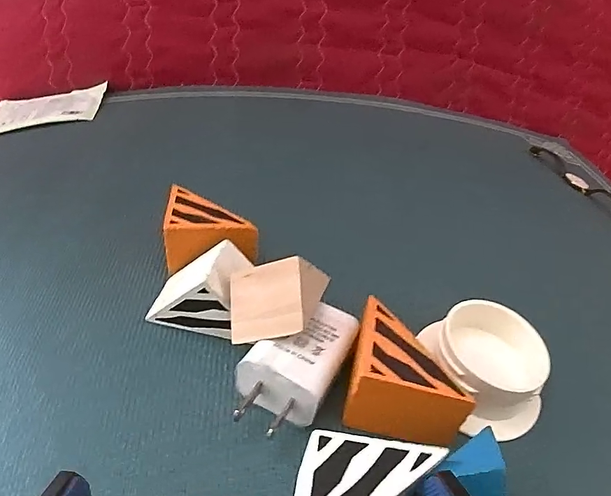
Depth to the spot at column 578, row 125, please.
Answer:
About 56.8cm.
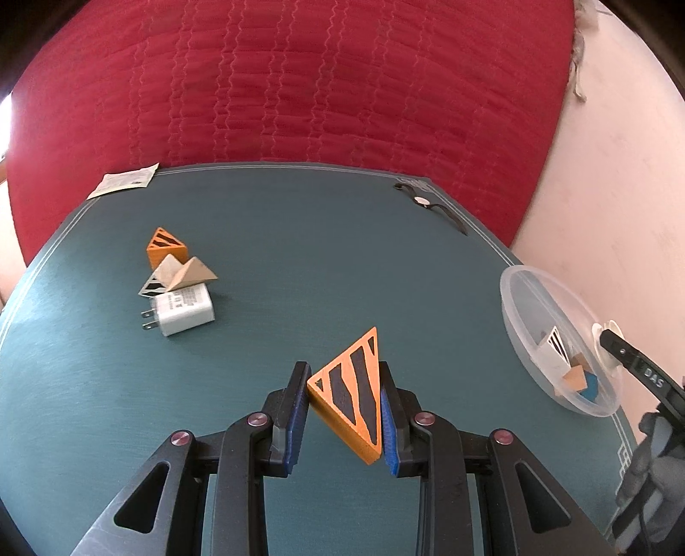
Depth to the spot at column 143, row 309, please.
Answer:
About 17.8cm.
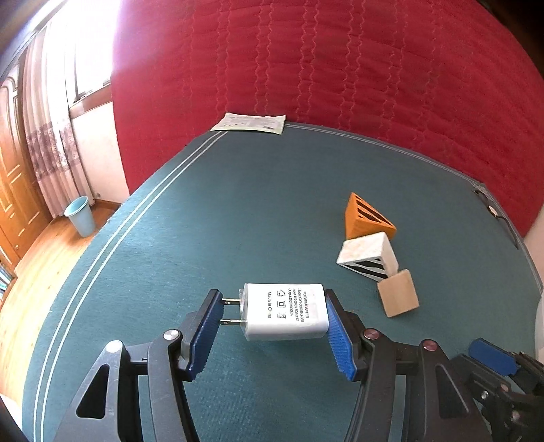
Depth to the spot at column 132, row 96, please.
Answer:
About 43.3cm.
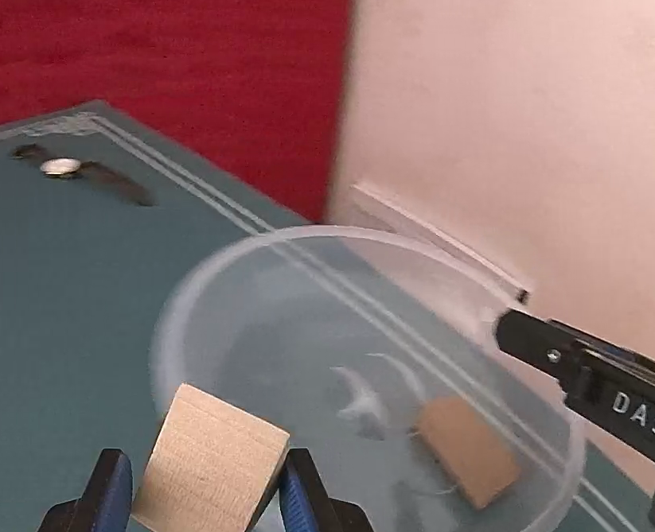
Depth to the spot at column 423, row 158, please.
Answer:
About 87.9cm.
